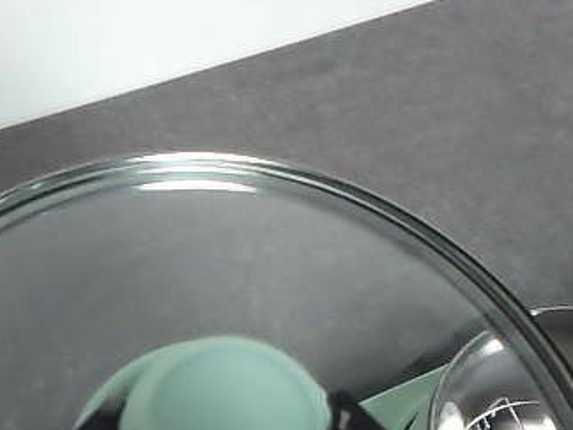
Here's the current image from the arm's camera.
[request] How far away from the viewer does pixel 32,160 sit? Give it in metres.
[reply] The depth is 0.580 metres.
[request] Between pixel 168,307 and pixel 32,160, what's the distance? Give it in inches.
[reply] I'd say 17.2 inches.
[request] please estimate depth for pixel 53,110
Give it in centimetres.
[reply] 61.0 centimetres from the camera.
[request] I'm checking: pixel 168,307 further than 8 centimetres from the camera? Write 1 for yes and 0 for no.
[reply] 1
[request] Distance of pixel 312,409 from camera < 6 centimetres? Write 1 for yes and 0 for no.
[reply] 0
